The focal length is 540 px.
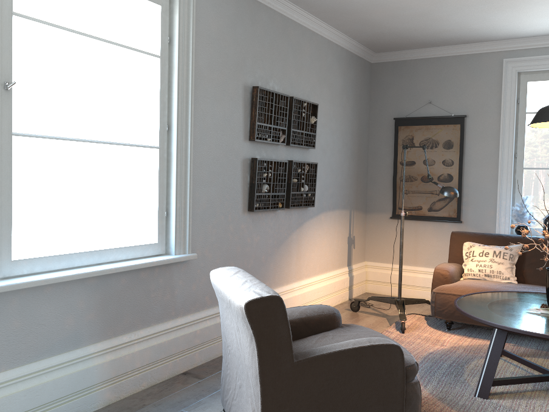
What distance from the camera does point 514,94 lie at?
5.38 m

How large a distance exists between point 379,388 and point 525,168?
150 inches

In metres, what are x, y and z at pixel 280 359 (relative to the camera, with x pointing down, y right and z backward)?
(0.65, 0.02, -2.27)

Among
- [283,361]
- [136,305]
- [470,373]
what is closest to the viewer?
[283,361]

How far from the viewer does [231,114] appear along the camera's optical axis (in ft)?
12.9

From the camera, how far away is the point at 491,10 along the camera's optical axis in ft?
14.7

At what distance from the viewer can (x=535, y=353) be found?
13.3 feet

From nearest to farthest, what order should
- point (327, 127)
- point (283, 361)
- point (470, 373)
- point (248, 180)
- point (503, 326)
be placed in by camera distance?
point (283, 361), point (503, 326), point (470, 373), point (248, 180), point (327, 127)

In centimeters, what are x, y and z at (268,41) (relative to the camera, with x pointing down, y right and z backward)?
(-132, -5, -432)

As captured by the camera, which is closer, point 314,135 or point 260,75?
point 260,75

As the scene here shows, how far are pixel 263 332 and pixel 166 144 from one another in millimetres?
1621

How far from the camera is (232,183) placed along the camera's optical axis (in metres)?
3.99

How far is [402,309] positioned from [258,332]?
2818mm

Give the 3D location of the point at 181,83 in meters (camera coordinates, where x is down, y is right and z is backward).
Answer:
(-0.78, -0.59, -3.44)

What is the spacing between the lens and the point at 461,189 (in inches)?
223

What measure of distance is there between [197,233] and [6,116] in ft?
4.86

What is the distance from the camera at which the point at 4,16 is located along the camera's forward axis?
2488 mm

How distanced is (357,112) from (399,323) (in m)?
2.40

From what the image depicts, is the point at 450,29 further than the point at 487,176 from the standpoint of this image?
No

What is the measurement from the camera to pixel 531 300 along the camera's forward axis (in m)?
3.70

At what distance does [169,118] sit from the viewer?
345cm

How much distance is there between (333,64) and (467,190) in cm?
195

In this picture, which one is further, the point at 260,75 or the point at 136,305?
the point at 260,75
